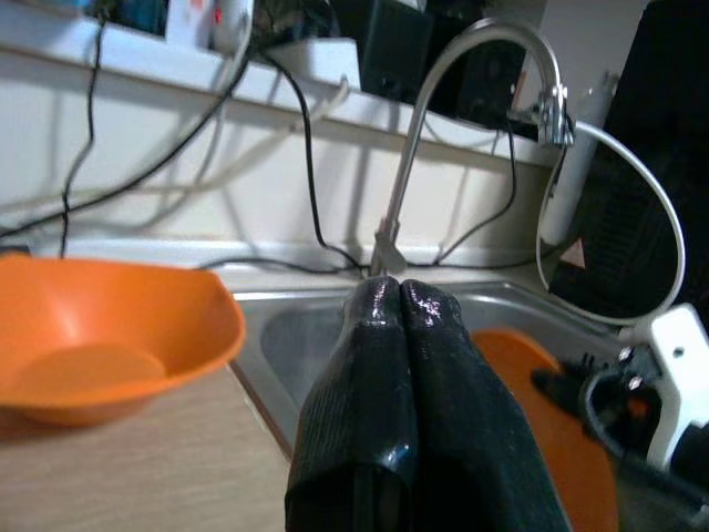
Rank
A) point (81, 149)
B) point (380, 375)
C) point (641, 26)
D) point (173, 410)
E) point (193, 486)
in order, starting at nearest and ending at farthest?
point (380, 375), point (193, 486), point (173, 410), point (81, 149), point (641, 26)

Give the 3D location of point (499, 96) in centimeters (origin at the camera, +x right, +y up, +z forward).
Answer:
(24.1, 29.6, 76.7)

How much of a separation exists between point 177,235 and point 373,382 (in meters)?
0.513

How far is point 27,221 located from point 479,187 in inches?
25.33

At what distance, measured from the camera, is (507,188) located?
0.826 metres

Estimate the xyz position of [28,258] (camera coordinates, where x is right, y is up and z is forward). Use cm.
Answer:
(-24.7, 0.8, 33.3)

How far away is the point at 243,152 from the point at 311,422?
50.9 centimetres

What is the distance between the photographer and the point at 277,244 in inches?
23.69

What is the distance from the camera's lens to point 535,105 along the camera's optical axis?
42.7 cm

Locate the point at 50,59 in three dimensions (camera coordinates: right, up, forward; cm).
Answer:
(-27.0, 18.5, 39.0)

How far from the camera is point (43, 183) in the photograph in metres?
0.423

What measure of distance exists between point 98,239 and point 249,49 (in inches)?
10.14

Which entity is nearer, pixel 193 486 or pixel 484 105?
pixel 193 486

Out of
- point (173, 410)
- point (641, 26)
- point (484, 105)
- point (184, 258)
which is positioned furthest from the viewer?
point (484, 105)

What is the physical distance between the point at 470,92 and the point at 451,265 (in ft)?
0.948

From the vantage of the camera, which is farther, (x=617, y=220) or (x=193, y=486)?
(x=617, y=220)

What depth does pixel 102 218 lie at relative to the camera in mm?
471

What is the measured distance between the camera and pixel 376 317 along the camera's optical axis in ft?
0.246

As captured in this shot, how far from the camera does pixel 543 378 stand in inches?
11.51

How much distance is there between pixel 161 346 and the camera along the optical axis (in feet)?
1.169

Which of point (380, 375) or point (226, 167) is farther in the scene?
point (226, 167)

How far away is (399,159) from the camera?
65.9cm

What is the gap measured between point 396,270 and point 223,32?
0.342 meters
